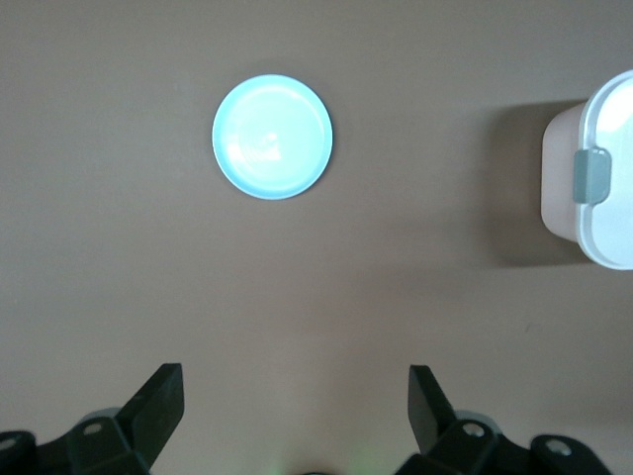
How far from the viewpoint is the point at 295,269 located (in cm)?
64.0

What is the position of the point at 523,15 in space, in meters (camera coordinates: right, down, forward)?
(0.305, -0.338, 0.567)

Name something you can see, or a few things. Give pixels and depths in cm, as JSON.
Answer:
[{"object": "box", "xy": [603, 188], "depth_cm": 45.4}]

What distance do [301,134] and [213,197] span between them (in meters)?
0.175

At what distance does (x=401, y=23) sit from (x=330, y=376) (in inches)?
22.93

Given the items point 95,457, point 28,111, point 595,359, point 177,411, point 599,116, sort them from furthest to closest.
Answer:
point 595,359, point 28,111, point 599,116, point 177,411, point 95,457

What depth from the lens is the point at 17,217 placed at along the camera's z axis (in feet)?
2.084

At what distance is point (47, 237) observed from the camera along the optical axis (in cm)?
64.0

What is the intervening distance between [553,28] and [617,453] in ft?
2.398

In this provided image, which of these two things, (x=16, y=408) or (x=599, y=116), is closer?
(x=599, y=116)

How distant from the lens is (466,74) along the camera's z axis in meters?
0.583

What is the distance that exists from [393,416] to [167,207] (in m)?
0.532

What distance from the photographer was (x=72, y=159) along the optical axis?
618 mm

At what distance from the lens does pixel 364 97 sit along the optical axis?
59.2 centimetres

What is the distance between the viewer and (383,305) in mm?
647

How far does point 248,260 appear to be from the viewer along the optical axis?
0.639 m

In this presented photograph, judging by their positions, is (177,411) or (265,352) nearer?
(177,411)

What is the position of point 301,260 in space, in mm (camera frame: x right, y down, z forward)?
(-31, 31, 637)
